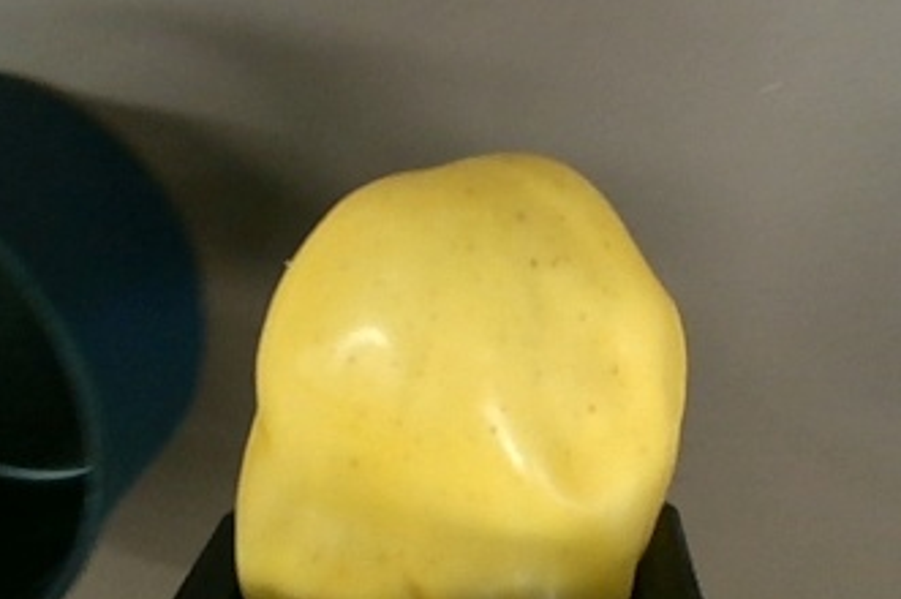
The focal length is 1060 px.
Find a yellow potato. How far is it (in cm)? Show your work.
Pixel: (472, 352)
Endpoints: (247, 451), (656, 512)
Apparent size = sqrt((656 - 247)^2 + (512 - 451)^2) = 414 px
Real size ≈ 5.1 cm
Distance = focal length * real size / apparent size = 1060 * 5.1 / 414 = 13.1 cm
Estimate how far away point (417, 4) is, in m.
0.31
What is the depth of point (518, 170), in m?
0.14
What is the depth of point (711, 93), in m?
0.31
